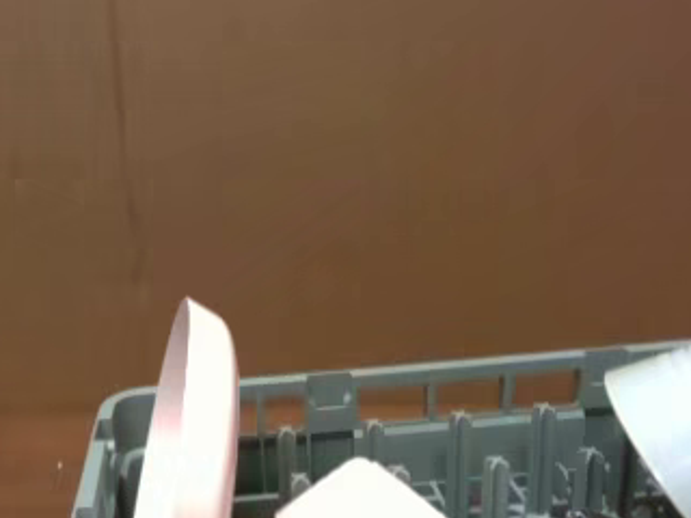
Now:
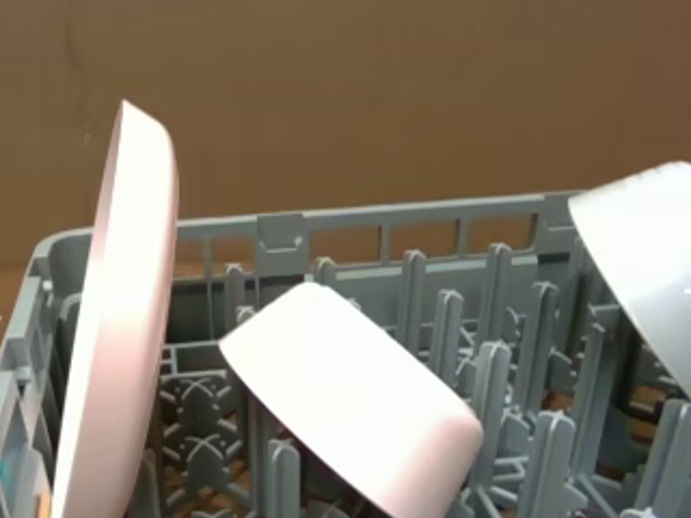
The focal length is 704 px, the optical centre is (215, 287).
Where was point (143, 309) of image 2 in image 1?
[212, 500]
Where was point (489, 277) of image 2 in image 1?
[535, 435]
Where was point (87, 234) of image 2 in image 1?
[147, 395]
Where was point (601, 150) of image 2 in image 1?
[640, 297]
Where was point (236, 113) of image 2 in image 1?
[284, 268]
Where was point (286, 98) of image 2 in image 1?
[330, 254]
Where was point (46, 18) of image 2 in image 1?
[110, 187]
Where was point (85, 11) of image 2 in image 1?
[145, 181]
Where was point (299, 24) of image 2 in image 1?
[341, 189]
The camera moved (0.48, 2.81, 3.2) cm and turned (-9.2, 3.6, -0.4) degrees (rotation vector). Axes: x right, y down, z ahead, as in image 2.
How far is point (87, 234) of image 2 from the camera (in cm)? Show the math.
Match in image 1: (147, 395)
Lens distortion: small
Without the rotation = (147, 395) rotated by (9.2, -3.6, 0.4) degrees = (103, 281)
Disparity in y = 281 - 234 = 47 px
Pixels from centre = 281 - 287 = -6 px
Depth = (focal length · move down - pixels from centre · move ahead) / disparity = (704 · 2.81 - (-6) · 3.2) / 47 = (1978.24 - (-19.2)) / 47 = 1997.44 / 47 = 42.5 cm
